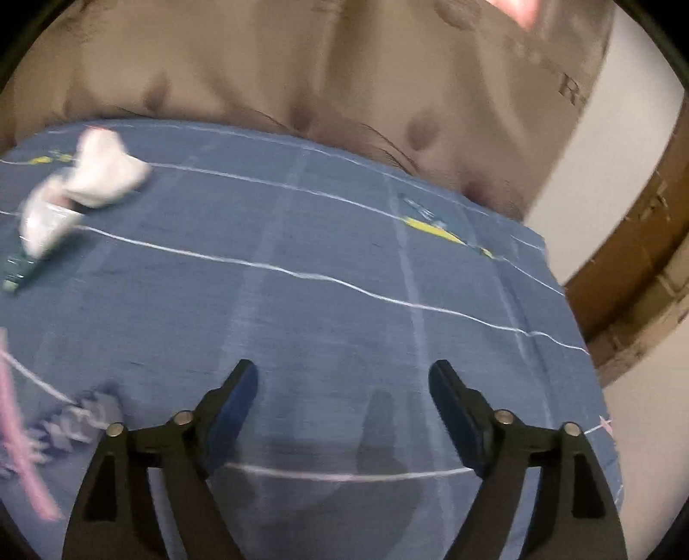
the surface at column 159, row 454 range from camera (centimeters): 5.1
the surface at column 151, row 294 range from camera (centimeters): 13.4
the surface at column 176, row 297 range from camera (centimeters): 14.0
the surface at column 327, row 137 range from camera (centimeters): 36.3
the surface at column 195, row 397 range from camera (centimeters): 11.0
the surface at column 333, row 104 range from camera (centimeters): 32.0
